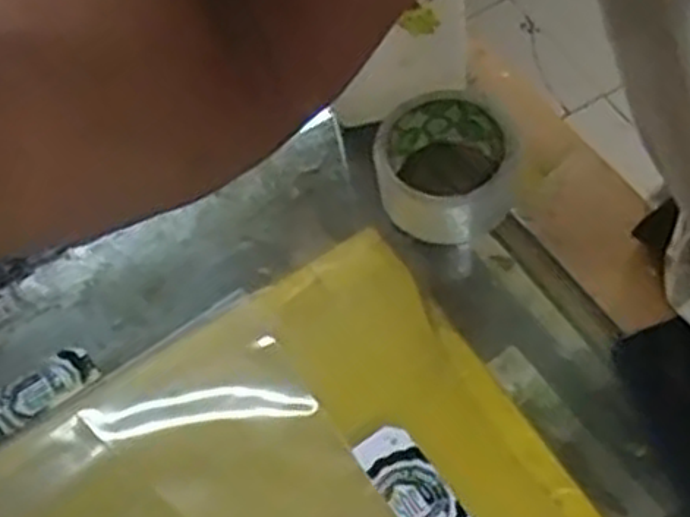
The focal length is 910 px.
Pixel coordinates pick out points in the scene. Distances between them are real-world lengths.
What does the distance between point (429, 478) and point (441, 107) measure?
0.24 meters

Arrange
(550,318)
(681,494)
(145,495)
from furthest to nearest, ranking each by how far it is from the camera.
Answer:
(550,318)
(145,495)
(681,494)

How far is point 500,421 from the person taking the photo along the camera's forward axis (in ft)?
1.90

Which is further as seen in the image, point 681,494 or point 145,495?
point 145,495

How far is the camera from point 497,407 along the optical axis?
1.916ft

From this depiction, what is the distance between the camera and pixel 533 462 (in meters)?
0.57

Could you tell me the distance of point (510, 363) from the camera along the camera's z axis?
0.88m

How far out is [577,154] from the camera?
616 millimetres

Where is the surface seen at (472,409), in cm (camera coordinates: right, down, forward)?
(8.2, 9.6, 58.0)

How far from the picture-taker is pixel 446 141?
0.63m

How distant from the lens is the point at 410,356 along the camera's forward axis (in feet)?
1.92

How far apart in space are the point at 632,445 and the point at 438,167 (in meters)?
0.23

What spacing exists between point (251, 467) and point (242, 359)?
64mm

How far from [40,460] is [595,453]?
494 mm

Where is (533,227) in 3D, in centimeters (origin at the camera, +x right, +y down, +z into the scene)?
(12.4, -2.0, 59.0)

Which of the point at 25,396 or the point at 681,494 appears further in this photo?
the point at 25,396

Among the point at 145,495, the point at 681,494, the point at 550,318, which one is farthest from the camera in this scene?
the point at 550,318

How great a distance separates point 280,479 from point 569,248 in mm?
233

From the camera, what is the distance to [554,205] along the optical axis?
0.60 metres

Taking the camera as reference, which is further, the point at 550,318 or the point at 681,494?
the point at 550,318

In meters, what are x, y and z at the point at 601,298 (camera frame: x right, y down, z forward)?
(0.163, 0.025, 0.567)

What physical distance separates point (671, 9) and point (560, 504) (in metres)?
0.35

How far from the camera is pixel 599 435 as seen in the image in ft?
1.72
